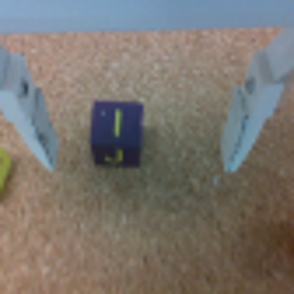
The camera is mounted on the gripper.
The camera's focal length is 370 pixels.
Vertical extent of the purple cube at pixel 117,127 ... 3.8 cm
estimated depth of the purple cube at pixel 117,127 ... 24.8 cm
